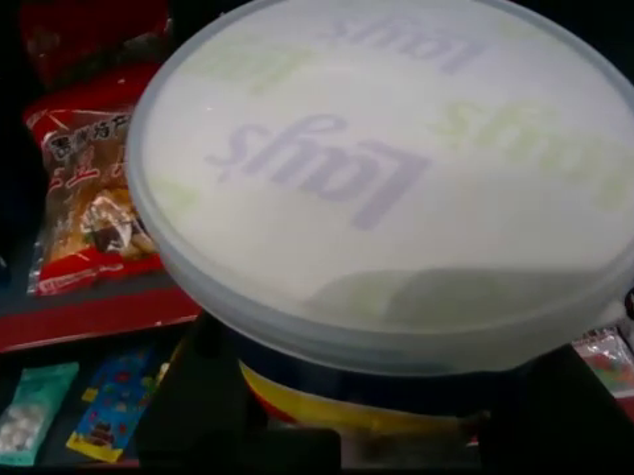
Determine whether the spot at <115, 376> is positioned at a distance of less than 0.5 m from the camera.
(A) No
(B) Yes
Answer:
(A)
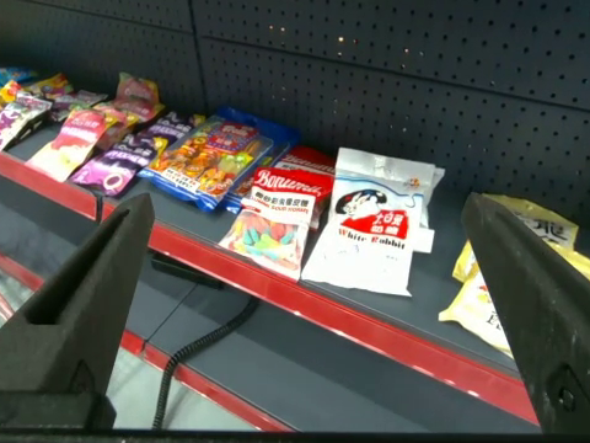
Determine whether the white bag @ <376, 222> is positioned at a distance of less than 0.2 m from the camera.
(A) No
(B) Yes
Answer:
(A)
